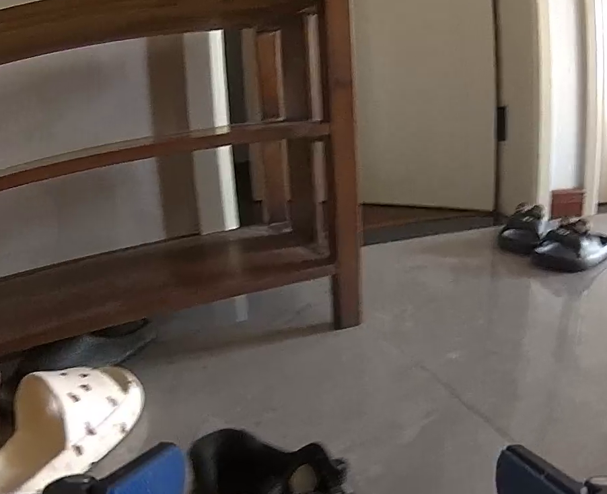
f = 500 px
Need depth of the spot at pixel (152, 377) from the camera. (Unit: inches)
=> 23.5
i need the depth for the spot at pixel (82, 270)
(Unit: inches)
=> 29.2
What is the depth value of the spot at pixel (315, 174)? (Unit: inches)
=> 28.5
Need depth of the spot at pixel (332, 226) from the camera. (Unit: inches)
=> 25.5
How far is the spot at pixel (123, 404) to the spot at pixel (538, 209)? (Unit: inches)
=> 34.8
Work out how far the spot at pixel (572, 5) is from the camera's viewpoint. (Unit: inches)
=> 42.7
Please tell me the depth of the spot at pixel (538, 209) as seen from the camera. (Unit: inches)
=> 38.9
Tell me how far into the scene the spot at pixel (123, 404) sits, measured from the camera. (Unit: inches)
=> 19.1
